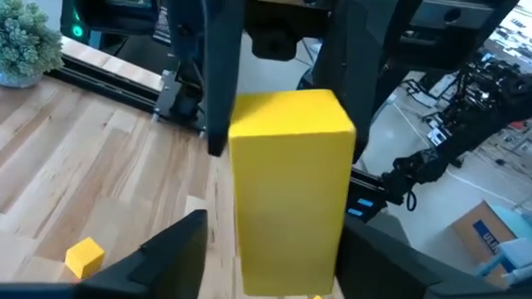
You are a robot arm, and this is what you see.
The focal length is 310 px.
Measured in the wrist cam image, the yellow block seen at (x=291, y=135)'s vertical distance from the end effector's aim line is 3.9 centimetres up.
